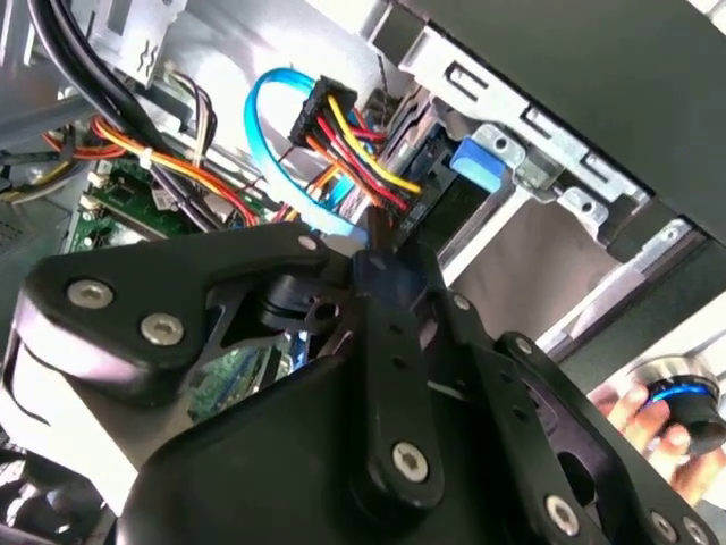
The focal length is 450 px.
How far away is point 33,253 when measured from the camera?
310 mm

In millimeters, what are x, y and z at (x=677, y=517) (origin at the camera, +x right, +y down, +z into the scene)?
(58, 45, 81)

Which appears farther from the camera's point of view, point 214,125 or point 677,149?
point 214,125

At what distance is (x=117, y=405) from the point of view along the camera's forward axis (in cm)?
6.8

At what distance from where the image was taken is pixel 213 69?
0.917 feet

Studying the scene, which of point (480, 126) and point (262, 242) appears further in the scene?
point (480, 126)

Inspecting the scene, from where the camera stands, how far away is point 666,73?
0.356ft

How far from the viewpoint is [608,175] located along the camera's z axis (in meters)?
0.126

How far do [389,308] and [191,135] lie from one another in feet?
0.830

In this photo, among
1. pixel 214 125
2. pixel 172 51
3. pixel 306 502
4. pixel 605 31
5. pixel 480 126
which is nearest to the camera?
pixel 306 502

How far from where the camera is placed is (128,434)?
65mm

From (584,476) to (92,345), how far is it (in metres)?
0.097

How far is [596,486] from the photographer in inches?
3.59

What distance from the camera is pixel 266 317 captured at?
112mm

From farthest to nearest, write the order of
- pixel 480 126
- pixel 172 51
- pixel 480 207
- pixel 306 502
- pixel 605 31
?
pixel 172 51 > pixel 480 207 > pixel 480 126 > pixel 605 31 > pixel 306 502

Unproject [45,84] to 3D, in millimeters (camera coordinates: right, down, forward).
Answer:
(-149, -87, 210)

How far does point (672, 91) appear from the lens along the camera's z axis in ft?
0.362

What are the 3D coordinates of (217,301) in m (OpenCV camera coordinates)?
(-0.031, 0.007, 0.096)

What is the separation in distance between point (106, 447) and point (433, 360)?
72mm

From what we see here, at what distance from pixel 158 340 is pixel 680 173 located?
0.438ft

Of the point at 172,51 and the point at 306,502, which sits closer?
the point at 306,502

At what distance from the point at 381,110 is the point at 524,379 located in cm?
18.3

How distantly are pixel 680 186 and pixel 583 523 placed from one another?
0.099 meters
